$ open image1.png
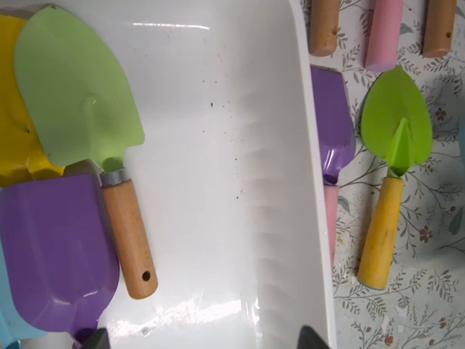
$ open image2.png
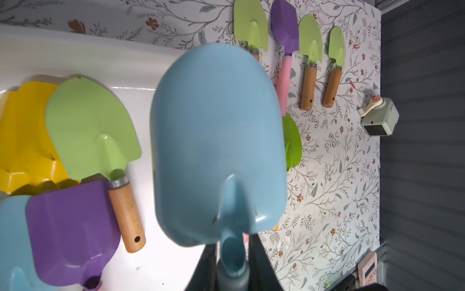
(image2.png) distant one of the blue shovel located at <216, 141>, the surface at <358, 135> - The surface at <358, 135>.
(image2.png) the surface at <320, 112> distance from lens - 15 inches.
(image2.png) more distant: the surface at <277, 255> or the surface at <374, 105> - The surface at <374, 105>.
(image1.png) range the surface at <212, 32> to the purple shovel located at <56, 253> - 7 inches.
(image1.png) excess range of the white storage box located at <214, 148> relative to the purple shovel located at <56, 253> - 3 inches.
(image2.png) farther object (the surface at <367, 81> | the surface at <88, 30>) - The surface at <367, 81>.
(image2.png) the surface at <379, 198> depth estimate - 21 inches.
